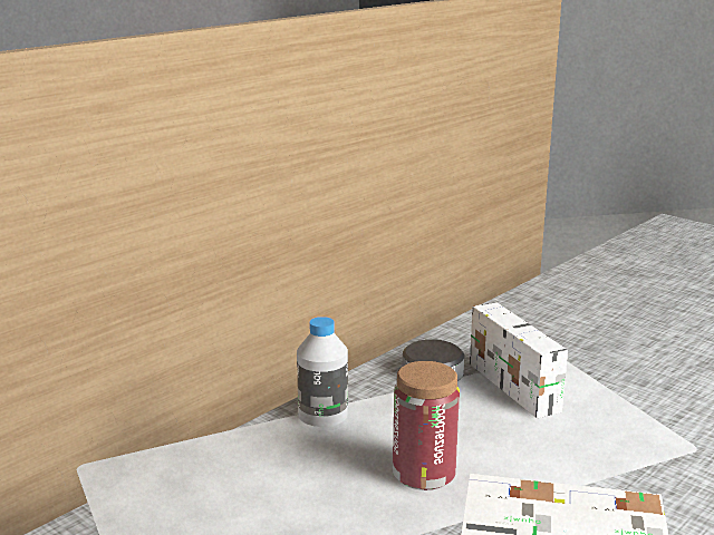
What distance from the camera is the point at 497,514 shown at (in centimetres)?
101.4

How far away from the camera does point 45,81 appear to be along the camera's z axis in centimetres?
118.1

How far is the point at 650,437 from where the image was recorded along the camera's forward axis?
1.161m

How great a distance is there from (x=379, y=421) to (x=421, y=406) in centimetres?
19.2

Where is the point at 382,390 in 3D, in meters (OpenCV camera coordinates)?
(0.034, 0.166, 1.271)

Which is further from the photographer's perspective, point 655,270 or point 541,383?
point 655,270

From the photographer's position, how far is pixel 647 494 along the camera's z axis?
104.9 cm

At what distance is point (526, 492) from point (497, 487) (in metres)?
0.032

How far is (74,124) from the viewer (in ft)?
4.023

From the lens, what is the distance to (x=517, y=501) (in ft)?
3.400

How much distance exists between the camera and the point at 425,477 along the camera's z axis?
1042 mm

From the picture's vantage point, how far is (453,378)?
102.6cm

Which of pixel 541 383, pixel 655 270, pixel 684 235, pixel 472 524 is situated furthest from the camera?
pixel 684 235

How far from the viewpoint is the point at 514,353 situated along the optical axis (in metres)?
1.227

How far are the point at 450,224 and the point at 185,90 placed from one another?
0.743 meters

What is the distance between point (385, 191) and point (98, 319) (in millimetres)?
624

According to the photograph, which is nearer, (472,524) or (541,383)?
(472,524)

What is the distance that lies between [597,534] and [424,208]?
3.139 feet

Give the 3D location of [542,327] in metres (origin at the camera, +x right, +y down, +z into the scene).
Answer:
(0.287, 0.092, 1.463)

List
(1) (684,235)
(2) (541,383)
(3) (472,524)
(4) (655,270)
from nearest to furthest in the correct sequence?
1. (3) (472,524)
2. (2) (541,383)
3. (4) (655,270)
4. (1) (684,235)

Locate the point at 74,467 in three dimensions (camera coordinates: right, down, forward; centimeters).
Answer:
(-40.9, 28.9, 136.3)

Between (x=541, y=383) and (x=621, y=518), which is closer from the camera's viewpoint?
(x=621, y=518)

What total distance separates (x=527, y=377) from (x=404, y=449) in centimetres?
24.2
